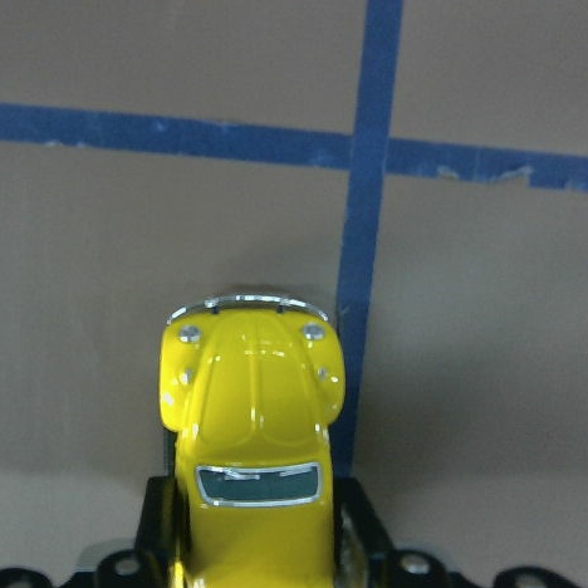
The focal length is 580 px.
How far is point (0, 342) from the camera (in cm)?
16.3
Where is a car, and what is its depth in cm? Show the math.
Position in the image: (250, 402)
Edges: (172, 449), (331, 449)
Apparent size = 331 - 172 = 159 px
Physical size ≈ 3.8 cm
Distance from the camera = focal length * physical size / apparent size = 580 * 3.8 / 159 = 13.9 cm
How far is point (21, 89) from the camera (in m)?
0.154
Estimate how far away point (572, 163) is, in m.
0.164
